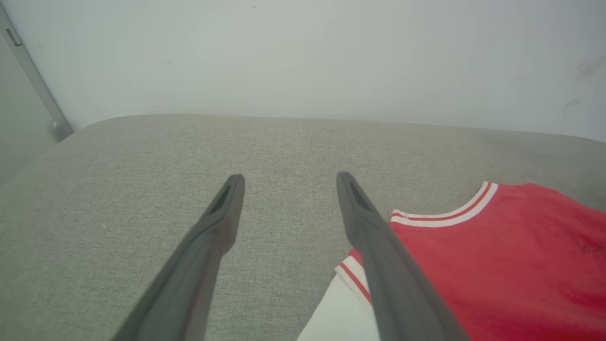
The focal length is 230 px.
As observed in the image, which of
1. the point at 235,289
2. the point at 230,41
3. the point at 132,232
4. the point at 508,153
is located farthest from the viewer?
the point at 230,41

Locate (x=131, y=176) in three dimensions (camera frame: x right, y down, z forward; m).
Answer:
(-0.202, 0.015, 0.272)

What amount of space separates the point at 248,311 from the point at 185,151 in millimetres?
227

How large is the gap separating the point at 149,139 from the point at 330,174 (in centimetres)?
27.4

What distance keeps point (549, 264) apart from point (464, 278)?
93 millimetres

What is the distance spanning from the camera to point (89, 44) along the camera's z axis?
50.1cm

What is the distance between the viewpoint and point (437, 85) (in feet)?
1.821

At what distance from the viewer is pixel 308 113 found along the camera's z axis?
1.969 ft

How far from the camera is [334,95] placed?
0.572 m

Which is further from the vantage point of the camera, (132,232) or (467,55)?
(467,55)

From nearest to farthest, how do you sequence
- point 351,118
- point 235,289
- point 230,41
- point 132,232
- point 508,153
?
1. point 235,289
2. point 132,232
3. point 508,153
4. point 230,41
5. point 351,118

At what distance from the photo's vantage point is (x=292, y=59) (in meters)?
0.522

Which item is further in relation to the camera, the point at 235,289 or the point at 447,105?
the point at 447,105

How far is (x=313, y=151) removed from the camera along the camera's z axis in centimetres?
32.5

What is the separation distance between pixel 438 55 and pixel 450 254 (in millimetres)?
484

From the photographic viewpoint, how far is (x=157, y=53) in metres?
0.516

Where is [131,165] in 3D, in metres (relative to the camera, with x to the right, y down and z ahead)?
(-0.214, 0.001, 0.288)

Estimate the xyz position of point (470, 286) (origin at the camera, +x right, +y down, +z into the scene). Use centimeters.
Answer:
(13.8, 10.0, 18.1)

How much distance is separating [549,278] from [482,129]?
329mm

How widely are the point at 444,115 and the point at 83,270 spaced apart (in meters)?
0.735

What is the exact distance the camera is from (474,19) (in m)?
0.470

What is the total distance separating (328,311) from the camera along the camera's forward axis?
0.169 m

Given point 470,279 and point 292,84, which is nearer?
point 470,279
